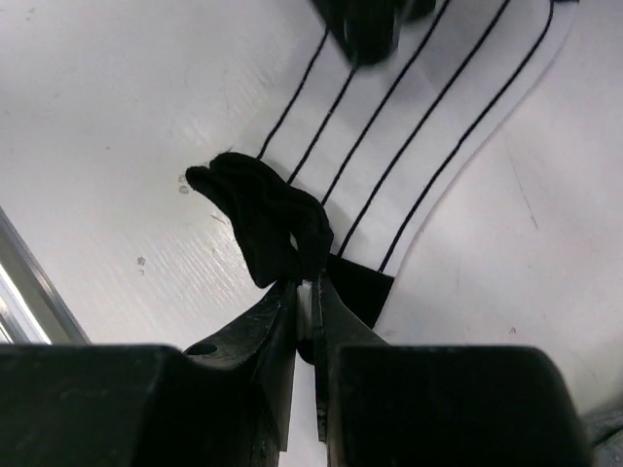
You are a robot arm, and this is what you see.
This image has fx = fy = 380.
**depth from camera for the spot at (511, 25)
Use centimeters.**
14.7cm

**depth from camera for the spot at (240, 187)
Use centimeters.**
15.8cm

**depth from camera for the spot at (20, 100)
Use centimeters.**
18.5cm

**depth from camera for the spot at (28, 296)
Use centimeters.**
18.5cm

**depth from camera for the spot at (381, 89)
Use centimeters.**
15.6cm

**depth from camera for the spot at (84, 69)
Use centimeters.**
17.9cm

